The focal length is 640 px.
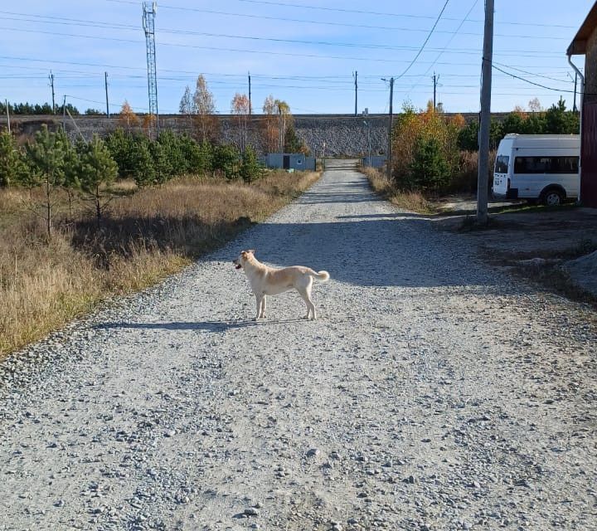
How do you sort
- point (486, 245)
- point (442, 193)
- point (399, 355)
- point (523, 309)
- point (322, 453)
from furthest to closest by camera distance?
point (442, 193)
point (486, 245)
point (523, 309)
point (399, 355)
point (322, 453)

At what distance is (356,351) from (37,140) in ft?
44.5

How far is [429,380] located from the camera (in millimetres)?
5719

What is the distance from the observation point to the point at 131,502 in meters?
3.65

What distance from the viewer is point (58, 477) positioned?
12.9 feet

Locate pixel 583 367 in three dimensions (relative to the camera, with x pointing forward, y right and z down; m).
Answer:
(5.98, 2.66, 0.95)

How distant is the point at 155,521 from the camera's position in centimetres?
345

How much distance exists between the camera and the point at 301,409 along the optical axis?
16.6 feet

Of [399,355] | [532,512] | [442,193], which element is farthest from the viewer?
[442,193]

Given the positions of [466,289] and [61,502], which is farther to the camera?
[466,289]

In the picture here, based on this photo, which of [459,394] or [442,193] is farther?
[442,193]

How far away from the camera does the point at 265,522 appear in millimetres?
3434

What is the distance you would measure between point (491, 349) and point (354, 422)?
8.11ft

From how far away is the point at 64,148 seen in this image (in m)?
19.6

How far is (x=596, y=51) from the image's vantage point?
2320cm

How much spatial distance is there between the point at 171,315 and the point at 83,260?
472cm

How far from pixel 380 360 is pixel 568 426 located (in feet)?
6.86

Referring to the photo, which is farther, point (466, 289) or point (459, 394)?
point (466, 289)

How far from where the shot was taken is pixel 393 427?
4.66 m

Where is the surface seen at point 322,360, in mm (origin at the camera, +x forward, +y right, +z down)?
(6387, 236, 949)

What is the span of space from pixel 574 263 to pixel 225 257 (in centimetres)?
711

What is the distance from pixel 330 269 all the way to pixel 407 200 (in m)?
20.6

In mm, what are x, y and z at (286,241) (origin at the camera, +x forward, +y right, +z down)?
(16641, -313, -615)
